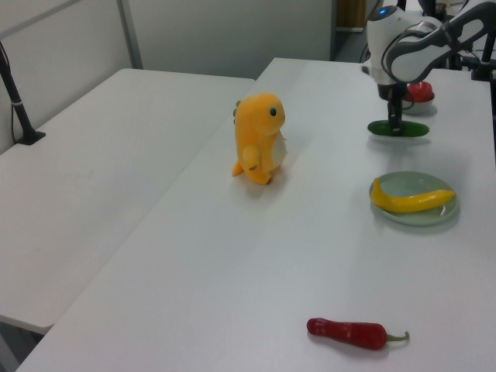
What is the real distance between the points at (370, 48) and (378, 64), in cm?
4.6
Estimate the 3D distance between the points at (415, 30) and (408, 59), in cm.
9.0
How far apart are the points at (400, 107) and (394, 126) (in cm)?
5.4
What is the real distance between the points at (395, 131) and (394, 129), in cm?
0.7
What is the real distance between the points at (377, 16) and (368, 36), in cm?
5.1
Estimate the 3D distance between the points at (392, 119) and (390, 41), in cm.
21.7
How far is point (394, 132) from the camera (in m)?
1.320
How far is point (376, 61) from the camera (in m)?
1.186
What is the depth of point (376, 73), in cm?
120.9
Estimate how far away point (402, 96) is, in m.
1.242
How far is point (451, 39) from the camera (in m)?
0.976
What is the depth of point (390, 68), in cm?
107.9
